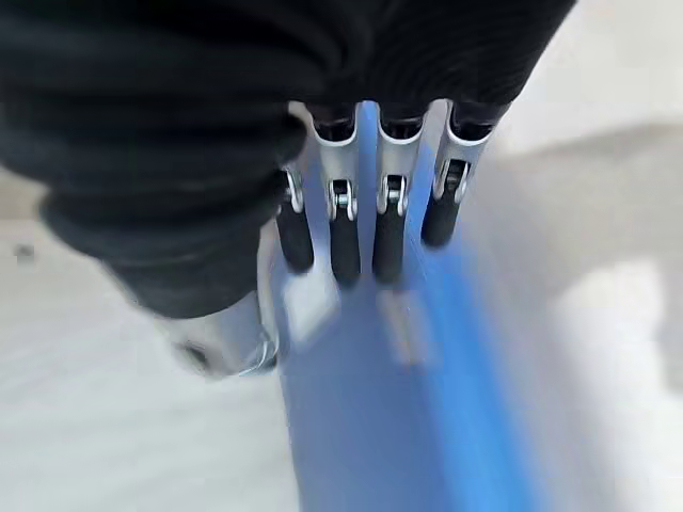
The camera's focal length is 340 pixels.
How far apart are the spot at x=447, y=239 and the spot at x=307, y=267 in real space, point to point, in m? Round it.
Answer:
0.06
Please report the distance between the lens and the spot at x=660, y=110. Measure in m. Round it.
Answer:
0.13
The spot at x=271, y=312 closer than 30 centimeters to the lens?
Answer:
Yes.
